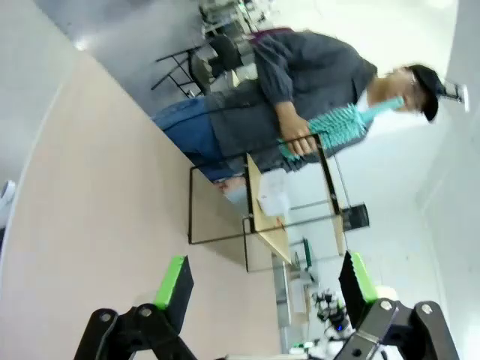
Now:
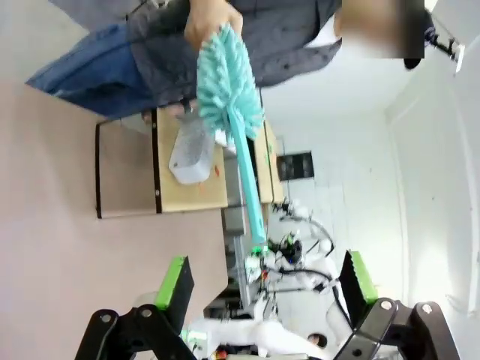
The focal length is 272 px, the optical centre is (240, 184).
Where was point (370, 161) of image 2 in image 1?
[405, 249]
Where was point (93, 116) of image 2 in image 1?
[188, 161]
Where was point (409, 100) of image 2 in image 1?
[435, 181]
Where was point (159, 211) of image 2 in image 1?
[252, 230]
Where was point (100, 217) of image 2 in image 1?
[190, 243]
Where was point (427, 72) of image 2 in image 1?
[448, 148]
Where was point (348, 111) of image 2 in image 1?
[380, 204]
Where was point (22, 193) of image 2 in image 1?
[139, 191]
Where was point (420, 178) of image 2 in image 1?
[455, 254]
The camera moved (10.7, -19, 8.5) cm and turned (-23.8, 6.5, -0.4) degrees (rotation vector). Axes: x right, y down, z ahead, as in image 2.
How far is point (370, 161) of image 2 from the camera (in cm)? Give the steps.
Same point in image 1: (405, 249)
Lens distortion: too large to triangulate
Estimated depth ≈ 339.7 cm
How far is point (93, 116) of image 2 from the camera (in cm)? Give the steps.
Same point in image 1: (188, 161)
Lens distortion: too large to triangulate
Estimated depth ≈ 51.8 cm
